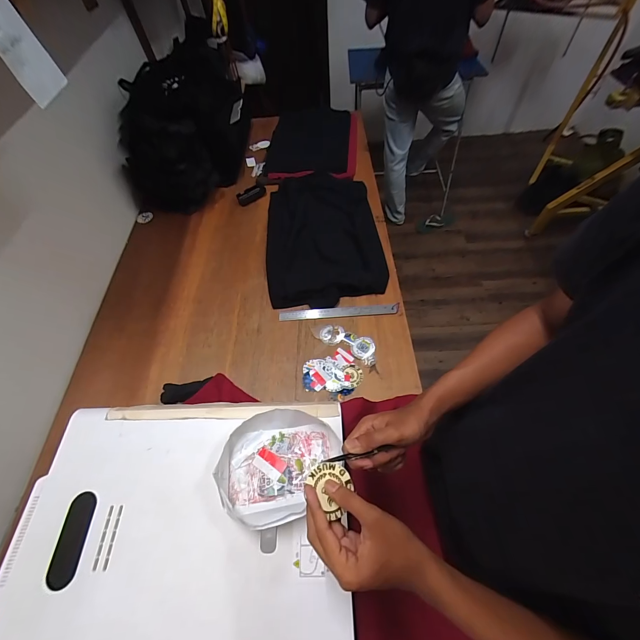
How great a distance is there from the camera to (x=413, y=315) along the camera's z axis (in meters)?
1.789

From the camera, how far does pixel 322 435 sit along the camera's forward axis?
539mm

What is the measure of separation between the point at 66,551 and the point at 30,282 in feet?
2.265

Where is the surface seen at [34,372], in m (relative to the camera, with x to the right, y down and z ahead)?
(-0.838, 0.153, 0.904)

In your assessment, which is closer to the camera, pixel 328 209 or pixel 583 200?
pixel 328 209

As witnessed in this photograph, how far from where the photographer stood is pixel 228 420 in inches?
22.00

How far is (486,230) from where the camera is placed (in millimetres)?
2157

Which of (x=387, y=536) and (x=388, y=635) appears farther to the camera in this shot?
(x=388, y=635)

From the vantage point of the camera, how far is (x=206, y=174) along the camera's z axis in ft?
3.441

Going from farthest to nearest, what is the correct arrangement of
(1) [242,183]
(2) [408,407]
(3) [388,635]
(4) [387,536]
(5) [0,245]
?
(1) [242,183], (5) [0,245], (3) [388,635], (2) [408,407], (4) [387,536]

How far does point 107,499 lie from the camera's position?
50.0 centimetres

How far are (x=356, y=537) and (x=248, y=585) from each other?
0.685ft

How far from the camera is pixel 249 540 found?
0.469 metres

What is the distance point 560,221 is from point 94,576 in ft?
8.684

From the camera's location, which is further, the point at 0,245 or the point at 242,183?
the point at 242,183

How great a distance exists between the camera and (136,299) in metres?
0.928

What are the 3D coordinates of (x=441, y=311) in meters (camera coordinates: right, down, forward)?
(0.713, -0.049, 1.808)

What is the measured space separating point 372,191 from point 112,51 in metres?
0.978

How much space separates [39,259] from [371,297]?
2.940 feet

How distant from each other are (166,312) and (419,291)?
143.8 cm

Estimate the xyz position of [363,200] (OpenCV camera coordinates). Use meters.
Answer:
(0.162, -0.438, 1.133)

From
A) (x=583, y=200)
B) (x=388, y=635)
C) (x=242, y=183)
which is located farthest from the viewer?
(x=583, y=200)

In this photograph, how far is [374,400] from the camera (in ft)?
2.403
